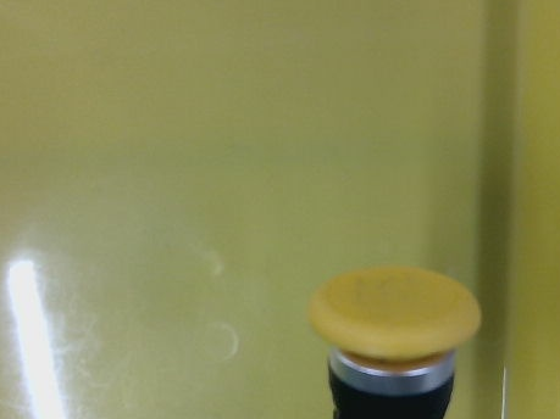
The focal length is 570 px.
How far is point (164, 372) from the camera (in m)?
0.21
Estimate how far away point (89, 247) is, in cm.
20.5
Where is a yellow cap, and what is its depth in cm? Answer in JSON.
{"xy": [397, 314], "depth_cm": 12.9}
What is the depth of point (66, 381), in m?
0.21
